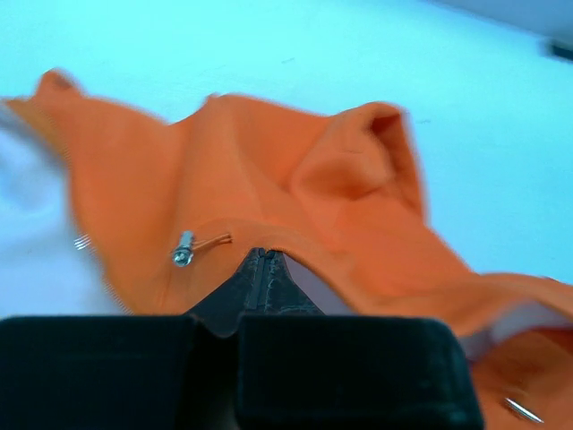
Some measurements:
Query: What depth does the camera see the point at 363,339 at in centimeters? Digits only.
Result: 3.3
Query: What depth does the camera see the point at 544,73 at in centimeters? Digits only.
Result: 60.8
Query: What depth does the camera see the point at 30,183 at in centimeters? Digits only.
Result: 32.3
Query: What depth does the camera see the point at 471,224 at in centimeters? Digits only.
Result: 48.1
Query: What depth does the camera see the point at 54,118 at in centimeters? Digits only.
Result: 31.7
